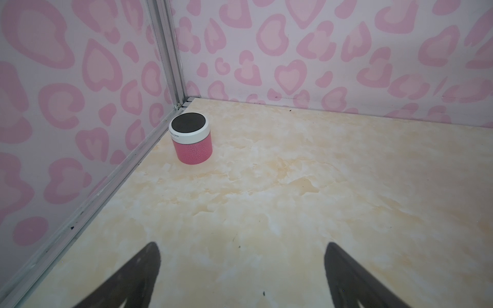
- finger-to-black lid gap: 8.4 inches
